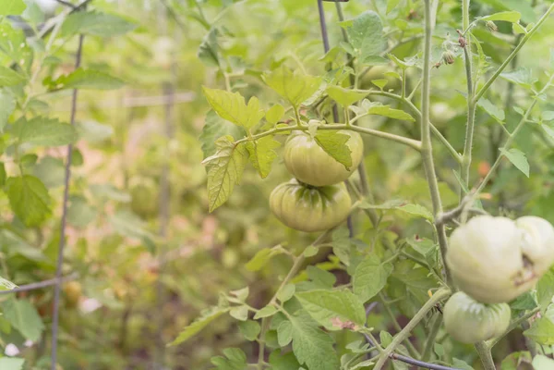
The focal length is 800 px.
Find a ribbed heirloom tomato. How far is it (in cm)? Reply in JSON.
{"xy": [310, 205], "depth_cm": 82.5}
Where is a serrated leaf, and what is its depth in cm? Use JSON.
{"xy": [86, 80], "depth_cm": 87.2}
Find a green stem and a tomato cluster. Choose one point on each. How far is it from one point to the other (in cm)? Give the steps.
Green stem: at (336, 128), depth ≈ 67.9 cm
Tomato cluster: at (314, 184), depth ≈ 80.8 cm
Difference in the image plane ≈ 4.9 cm
Depth difference = 80.8 − 67.9 = 12.9 cm
Distance = √(difference in the image plane² + depth difference²) = √(4.9² + 12.9²) = 13.8 cm
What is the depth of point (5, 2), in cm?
75.7
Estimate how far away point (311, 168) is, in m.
0.786
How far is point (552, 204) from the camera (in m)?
0.981
